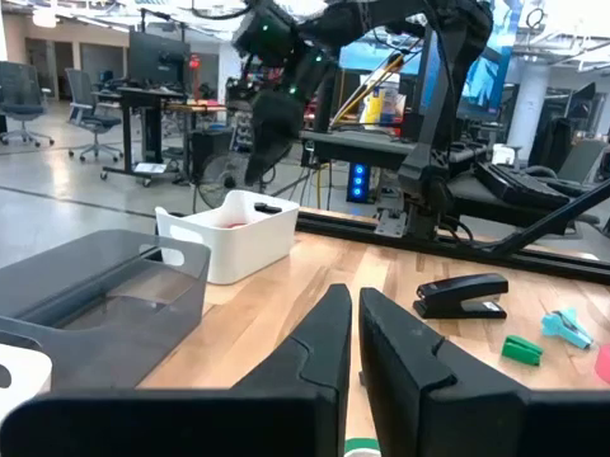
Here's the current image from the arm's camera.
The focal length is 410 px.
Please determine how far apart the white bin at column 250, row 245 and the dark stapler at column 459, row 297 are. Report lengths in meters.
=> 0.294
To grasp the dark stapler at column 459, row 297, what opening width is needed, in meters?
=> 0.054
